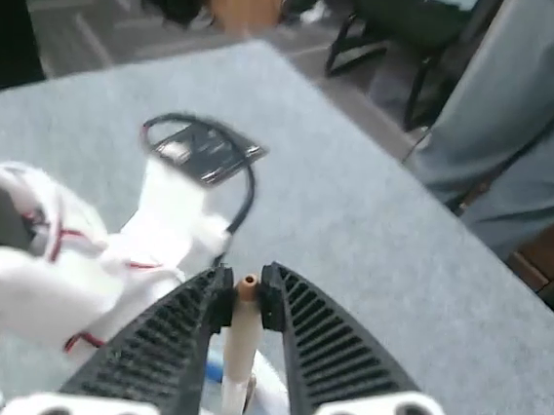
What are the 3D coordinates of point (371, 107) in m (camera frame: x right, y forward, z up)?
(0.360, 1.690, 0.383)

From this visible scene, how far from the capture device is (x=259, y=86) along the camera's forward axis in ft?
2.107

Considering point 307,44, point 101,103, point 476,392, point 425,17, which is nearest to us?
point 476,392

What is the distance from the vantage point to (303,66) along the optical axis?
5.895 feet

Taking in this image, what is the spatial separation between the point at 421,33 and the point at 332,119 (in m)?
0.929

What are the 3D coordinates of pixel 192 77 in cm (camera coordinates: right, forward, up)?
(-12.1, 63.2, 18.7)

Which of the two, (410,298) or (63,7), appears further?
(63,7)

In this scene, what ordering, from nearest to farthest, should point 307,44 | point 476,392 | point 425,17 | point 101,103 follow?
point 476,392 < point 101,103 < point 425,17 < point 307,44

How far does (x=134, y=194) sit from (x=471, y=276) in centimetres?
38.7

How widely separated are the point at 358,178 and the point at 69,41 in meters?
1.542

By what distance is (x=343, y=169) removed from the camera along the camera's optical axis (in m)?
0.568

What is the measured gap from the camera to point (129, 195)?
48.7 centimetres

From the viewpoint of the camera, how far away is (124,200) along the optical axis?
482 mm

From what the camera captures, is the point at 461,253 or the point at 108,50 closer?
the point at 461,253

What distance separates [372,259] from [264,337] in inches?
6.02

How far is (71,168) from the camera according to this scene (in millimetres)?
502

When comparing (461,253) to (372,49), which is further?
(372,49)

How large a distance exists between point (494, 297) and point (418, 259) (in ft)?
0.287

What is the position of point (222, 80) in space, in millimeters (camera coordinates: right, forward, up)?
(-78, 638, 185)

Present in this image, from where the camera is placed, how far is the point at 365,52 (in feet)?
6.295

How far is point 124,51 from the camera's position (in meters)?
1.682

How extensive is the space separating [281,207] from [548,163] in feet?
1.607

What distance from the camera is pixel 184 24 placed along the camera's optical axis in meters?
1.870
